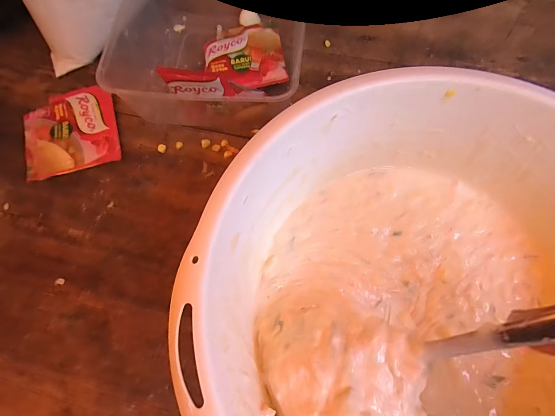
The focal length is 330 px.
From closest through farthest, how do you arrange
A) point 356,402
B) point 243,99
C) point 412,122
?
point 356,402 < point 412,122 < point 243,99

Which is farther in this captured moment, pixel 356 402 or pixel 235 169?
pixel 235 169

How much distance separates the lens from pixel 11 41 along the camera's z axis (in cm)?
32.6

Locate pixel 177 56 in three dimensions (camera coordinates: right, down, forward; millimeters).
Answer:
(-97, -147, 318)

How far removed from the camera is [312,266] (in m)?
0.21

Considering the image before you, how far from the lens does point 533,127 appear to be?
187mm

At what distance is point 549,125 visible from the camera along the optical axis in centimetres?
18.2

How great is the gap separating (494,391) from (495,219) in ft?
0.36

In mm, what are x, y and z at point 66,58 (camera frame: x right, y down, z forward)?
(-200, -142, 311)

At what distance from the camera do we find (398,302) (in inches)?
8.37

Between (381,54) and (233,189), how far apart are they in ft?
0.77

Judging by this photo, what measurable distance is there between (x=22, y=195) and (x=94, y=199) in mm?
66

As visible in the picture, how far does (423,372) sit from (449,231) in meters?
0.11

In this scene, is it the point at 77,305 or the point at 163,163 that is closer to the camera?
the point at 77,305

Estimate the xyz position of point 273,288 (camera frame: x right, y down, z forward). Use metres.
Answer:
(-0.002, 0.050, 0.203)

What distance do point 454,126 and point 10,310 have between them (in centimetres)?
33.7

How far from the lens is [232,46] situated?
30.9 centimetres

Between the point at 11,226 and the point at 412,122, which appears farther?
the point at 11,226

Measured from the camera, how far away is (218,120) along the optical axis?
0.956 feet

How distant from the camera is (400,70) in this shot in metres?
0.18

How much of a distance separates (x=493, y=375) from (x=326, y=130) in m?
0.17

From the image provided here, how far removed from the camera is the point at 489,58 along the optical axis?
305 mm

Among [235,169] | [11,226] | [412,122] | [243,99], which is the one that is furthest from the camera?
[11,226]
